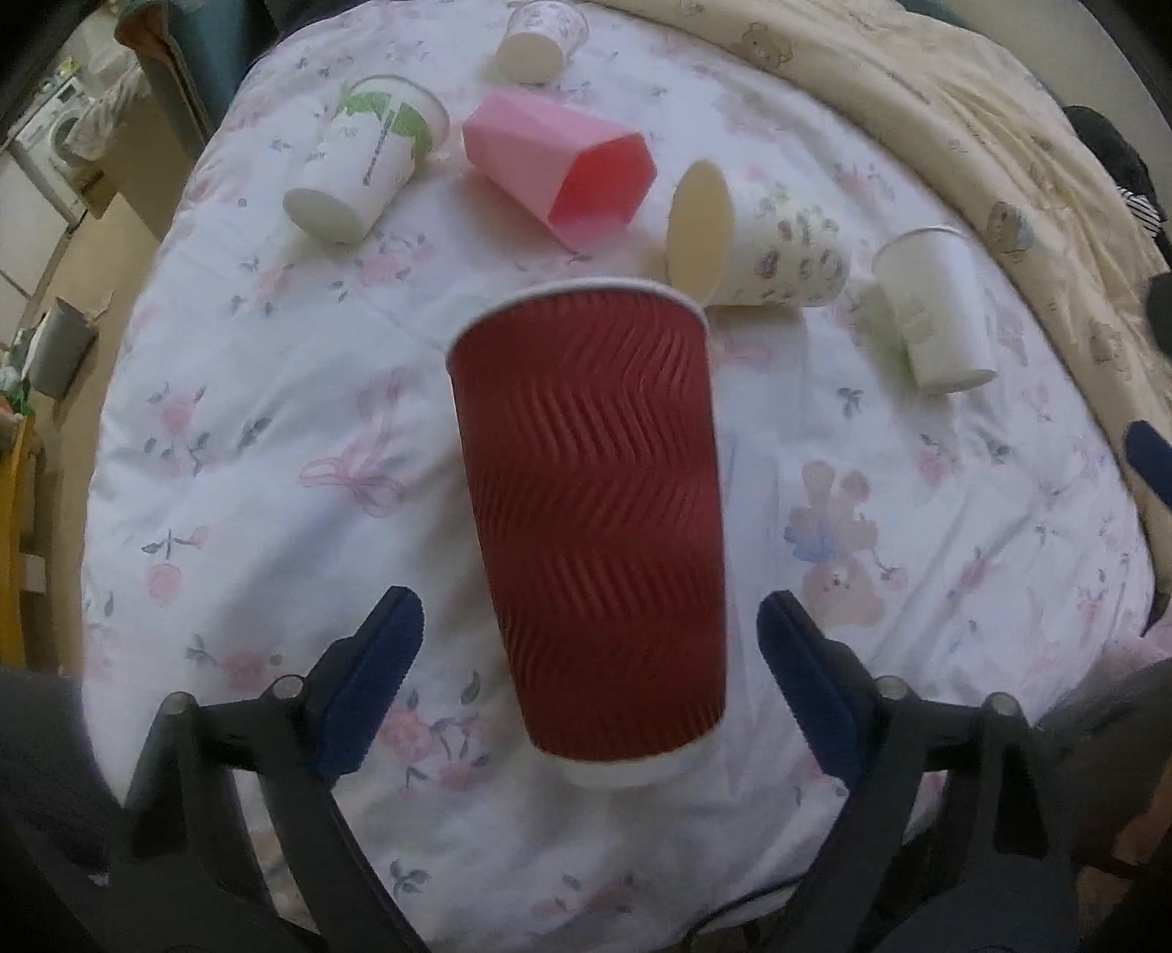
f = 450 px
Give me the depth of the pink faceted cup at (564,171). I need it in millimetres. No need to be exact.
158
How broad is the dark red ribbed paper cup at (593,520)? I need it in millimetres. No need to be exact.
66
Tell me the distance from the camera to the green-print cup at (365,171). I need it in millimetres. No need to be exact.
159
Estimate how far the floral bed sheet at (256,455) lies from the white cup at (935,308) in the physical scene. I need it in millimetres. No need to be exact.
335
